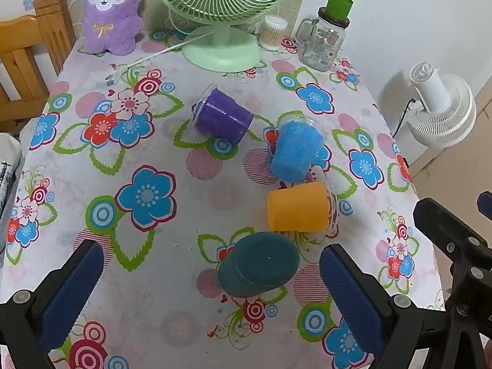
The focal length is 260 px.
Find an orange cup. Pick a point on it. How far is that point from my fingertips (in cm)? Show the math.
Where the fingertips would meet: at (209, 234), depth ≈ 13.1 cm
Orange cup: at (300, 207), depth ≈ 30.3 cm
Ahead = object depth - fingertip depth = 30.3 - 13.1 = 17.2 cm
Right of the fingertips ≈ 11.1 cm
Down from the fingertips ≈ 1.5 cm
Straight-line distance = √(ahead² + right² + down²) = √(17.2² + 11.1² + 1.5²) = 20.5 cm
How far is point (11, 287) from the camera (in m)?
0.26
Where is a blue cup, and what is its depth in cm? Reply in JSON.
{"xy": [300, 138], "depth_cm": 35.4}
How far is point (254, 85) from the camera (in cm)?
49.7
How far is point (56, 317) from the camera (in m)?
0.06
